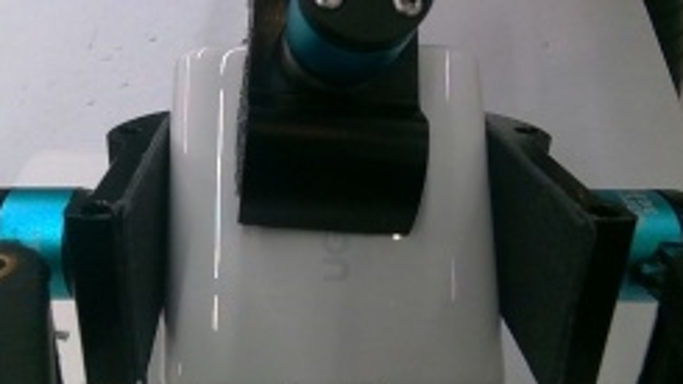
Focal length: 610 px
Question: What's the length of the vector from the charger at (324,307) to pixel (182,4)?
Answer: 24.3 centimetres.

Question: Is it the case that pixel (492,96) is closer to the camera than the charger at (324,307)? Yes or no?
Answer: No.

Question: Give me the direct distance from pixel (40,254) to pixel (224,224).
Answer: 2.5 centimetres.

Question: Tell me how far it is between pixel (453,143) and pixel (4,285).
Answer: 6.3 centimetres.

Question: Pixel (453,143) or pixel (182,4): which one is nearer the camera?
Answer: Pixel (453,143).

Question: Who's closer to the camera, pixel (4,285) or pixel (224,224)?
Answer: Pixel (4,285).

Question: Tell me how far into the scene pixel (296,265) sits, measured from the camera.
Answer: 8.5 centimetres.

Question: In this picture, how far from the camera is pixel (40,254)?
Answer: 7.0 centimetres.

